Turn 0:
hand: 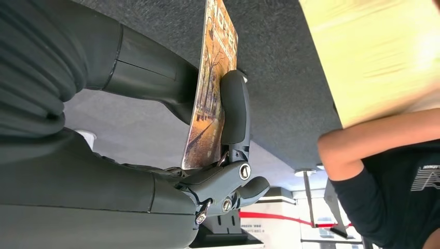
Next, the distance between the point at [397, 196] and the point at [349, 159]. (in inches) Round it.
I get 10 inches.
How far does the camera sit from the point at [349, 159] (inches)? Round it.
Approximately 22 inches.
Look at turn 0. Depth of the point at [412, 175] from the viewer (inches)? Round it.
26 inches or so.
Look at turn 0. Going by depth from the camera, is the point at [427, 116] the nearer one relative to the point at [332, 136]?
Yes
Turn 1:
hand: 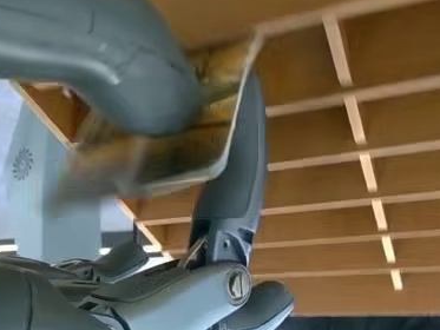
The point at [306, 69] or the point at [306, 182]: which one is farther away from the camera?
The point at [306, 182] lies farther out.
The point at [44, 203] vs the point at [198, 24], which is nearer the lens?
The point at [198, 24] sits closer.
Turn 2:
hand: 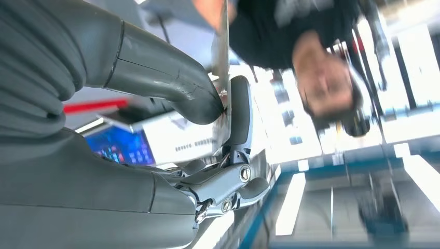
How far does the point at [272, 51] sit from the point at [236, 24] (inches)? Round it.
Looks like 6 inches.
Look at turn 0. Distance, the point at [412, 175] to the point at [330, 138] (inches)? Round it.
About 13 inches, straight-line.
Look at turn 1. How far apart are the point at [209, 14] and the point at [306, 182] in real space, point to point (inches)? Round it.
Looks like 3 inches.
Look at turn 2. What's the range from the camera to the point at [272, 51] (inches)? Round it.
About 32 inches.
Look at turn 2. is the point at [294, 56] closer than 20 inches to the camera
No
